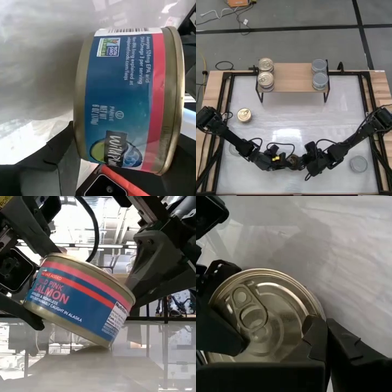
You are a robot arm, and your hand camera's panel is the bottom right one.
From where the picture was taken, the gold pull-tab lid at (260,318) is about 5.0 inches away.
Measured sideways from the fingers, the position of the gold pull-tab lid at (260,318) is 1.8 inches to the left.
